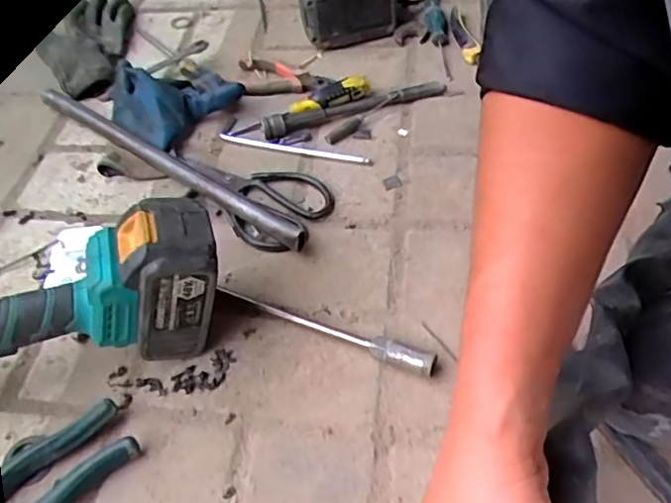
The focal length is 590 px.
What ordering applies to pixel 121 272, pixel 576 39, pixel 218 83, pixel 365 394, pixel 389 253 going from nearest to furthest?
pixel 576 39 < pixel 121 272 < pixel 365 394 < pixel 389 253 < pixel 218 83

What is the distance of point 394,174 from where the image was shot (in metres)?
0.596

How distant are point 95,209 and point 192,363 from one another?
0.219 meters

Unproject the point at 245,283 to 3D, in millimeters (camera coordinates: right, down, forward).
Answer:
(-79, 28, 518)

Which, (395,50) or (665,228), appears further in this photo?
(395,50)

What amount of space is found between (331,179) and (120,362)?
10.42 inches

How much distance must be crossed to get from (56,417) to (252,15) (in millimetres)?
608

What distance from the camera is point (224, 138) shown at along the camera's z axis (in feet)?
2.094

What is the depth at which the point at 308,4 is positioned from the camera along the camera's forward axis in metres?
0.724

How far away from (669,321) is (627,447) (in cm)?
9.0

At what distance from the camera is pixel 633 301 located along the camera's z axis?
399 millimetres

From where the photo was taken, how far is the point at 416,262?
51.6 cm

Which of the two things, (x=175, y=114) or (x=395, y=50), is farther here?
(x=395, y=50)

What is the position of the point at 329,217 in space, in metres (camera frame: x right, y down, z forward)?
(-0.006, -0.033, 0.567)

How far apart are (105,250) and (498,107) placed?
27.6 centimetres

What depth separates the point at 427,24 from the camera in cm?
76.6

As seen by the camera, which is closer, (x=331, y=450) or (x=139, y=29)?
(x=331, y=450)

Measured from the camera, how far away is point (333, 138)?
0.638 m

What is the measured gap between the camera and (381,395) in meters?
0.443

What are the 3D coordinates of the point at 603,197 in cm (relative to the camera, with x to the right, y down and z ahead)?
(12.3, -2.5, 27.2)

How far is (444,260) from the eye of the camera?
517mm

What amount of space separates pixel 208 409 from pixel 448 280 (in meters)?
0.222

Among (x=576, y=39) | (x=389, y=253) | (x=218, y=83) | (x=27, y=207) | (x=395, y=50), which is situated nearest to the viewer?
(x=576, y=39)
